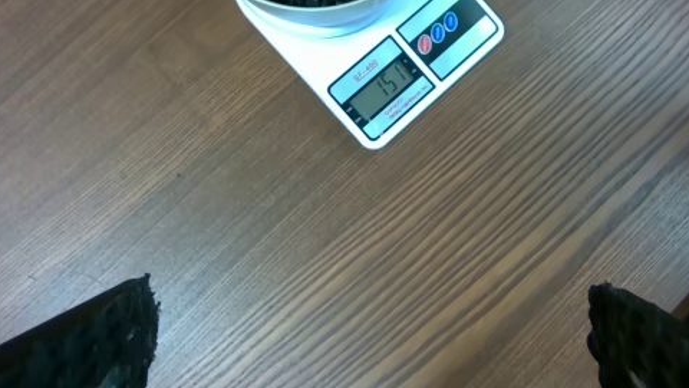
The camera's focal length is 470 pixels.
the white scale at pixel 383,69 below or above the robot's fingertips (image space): above
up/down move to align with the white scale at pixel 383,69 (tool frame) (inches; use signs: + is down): 1.5
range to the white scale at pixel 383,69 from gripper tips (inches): 11.2
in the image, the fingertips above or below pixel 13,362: above
